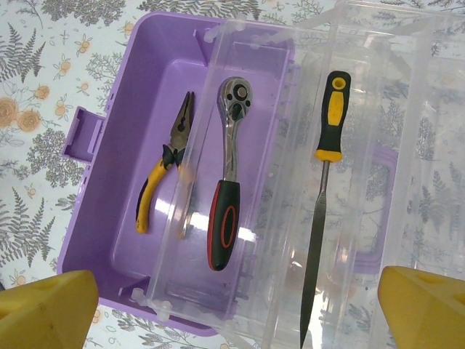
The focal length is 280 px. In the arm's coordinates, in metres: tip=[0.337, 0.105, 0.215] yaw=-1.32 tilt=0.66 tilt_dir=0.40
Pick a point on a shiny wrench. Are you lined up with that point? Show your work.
Shiny wrench: pixel (227, 174)
Where the gripper would land if lowered straight down: (259, 251)
Error right in the picture: about -0.019 m
Error up in the picture: about 0.061 m
Picture right, in the arm's axes = (cos(yaw), sin(yaw)) = (cos(-1.32), sin(-1.32)) = (0.248, -0.969)
Picture up, in the arm's axes = (-sin(yaw), cos(yaw)) = (0.969, 0.248)
Move = error right * picture right + error up * picture up = -0.019 * (0.248, -0.969) + 0.061 * (0.969, 0.248) = (0.054, 0.034) m
New position = tip + move = (0.337, 0.105) + (0.054, 0.034) = (0.391, 0.139) m
Distance to move = sqrt(0.054^2 + 0.034^2) = 0.064 m
Lined up (within 0.02 m)? 0.064 >= 0.02, so no
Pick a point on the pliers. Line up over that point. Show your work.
Pliers: pixel (161, 173)
Where the gripper would land if lowered straight down: (259, 251)
Error right in the picture: about -0.100 m
Error up in the picture: about 0.082 m
Picture right, in the arm's axes = (cos(yaw), sin(yaw)) = (cos(-1.32), sin(-1.32)) = (0.248, -0.969)
Picture up, in the arm's axes = (-sin(yaw), cos(yaw)) = (0.969, 0.248)
Move = error right * picture right + error up * picture up = -0.100 * (0.248, -0.969) + 0.082 * (0.969, 0.248) = (0.055, 0.117) m
New position = tip + move = (0.337, 0.105) + (0.055, 0.117) = (0.392, 0.222) m
Distance to move = sqrt(0.055^2 + 0.117^2) = 0.129 m
Already lined up (within 0.02 m)? 0.129 >= 0.02, so no
